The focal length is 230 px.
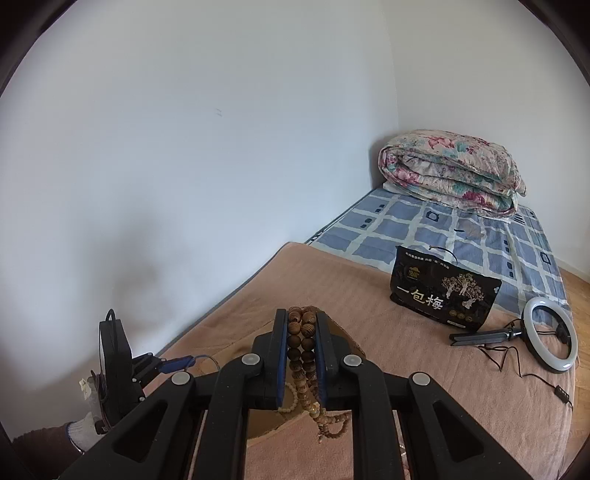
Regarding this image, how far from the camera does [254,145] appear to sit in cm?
49.5

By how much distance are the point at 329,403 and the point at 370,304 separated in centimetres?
46.8

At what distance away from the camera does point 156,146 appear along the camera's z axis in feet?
1.066

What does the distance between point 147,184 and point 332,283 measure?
1.566ft

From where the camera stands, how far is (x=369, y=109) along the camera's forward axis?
2.814 ft

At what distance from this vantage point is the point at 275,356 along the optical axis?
7.9 centimetres

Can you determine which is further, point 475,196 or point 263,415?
point 475,196

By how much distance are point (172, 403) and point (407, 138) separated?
1.119 meters

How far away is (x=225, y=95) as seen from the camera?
0.384 m

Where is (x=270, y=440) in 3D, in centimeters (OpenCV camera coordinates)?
(-4.3, 30.3, 28.2)

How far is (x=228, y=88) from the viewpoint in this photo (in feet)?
1.245

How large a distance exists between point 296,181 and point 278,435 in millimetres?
638

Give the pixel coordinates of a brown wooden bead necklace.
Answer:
(300, 343)

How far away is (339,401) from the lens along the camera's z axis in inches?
2.45

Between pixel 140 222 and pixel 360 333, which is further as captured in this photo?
pixel 360 333

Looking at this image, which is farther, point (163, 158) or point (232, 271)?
point (232, 271)

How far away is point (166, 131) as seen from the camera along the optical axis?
1.071 ft

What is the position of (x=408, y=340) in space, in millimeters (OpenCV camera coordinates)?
(230, 174, 402)

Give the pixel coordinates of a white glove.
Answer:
(82, 434)
